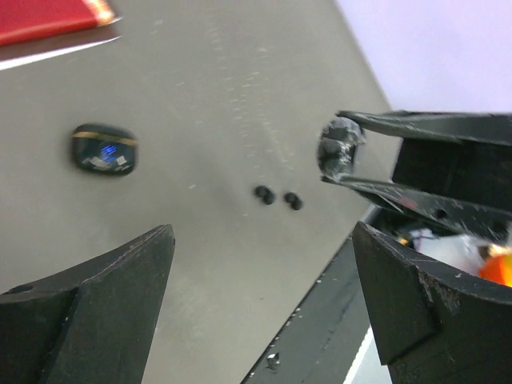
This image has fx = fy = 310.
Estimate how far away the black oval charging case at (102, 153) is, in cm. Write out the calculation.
Actual size: about 4.1 cm
Edges: (100, 171), (107, 125)
Size in pixels = sqrt((107 - 100)^2 + (171 - 125)^2) = 47 px
Distance = focal length * actual size / size in pixels = 310 * 4.1 / 47 = 27.0 cm
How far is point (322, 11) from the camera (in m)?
0.620
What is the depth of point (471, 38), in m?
0.614
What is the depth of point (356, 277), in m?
0.466
